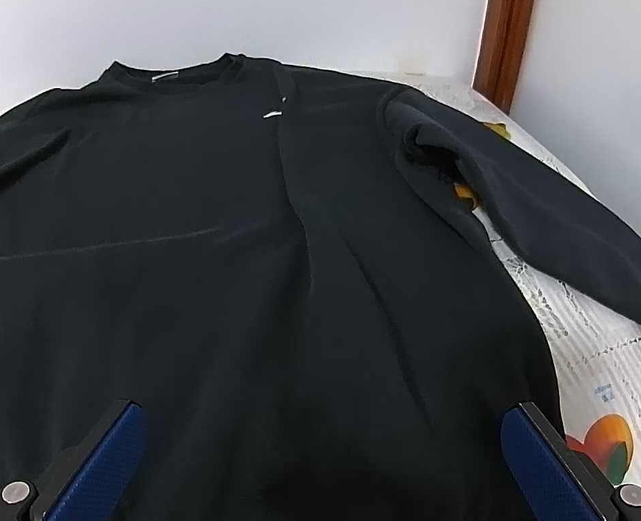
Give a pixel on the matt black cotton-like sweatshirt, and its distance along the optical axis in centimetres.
<179, 297>, 25.0cm

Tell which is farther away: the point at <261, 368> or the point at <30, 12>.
the point at <30, 12>

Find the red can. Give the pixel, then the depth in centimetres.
I can't answer that: there isn't a red can in the photo.

